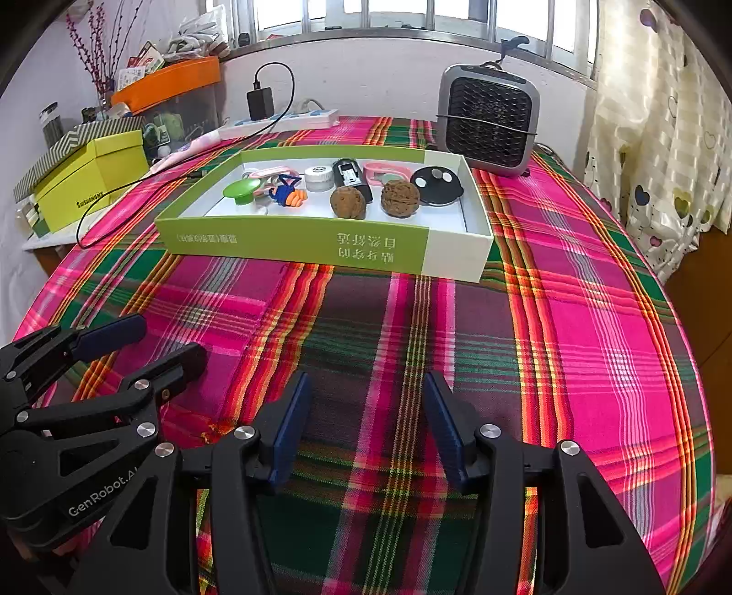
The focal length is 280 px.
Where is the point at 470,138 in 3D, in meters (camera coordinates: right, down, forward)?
(0.120, -0.189, 0.259)

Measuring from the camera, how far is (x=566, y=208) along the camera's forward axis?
0.248 meters

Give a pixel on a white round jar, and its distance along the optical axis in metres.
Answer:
(319, 177), 0.232 metres

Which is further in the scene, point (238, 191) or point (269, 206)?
point (269, 206)

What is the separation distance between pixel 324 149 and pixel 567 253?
0.811ft

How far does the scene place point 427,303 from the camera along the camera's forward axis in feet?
0.514

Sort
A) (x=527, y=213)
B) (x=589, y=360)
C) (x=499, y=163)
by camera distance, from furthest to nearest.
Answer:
(x=499, y=163) → (x=527, y=213) → (x=589, y=360)

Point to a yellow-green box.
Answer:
(96, 176)

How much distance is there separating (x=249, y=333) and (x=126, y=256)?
19.5cm

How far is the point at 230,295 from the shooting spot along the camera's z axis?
0.164m

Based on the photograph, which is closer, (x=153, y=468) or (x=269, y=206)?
(x=153, y=468)

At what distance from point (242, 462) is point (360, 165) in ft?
0.866

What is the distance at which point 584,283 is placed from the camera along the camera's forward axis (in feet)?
0.550

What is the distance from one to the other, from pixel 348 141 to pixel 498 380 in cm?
37.5

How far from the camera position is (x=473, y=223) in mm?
182

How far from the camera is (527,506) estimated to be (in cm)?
8.2

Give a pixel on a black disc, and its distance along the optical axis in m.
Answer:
[434, 185], 0.221 m

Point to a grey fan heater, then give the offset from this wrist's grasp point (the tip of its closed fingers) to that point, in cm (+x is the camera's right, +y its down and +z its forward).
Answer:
(485,121), offset (13.1, -23.7, 10.7)

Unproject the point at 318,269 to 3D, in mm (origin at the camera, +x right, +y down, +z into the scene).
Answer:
(-28, -24, 176)

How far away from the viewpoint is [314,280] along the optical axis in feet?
0.558

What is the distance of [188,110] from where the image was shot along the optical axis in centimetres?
42.8
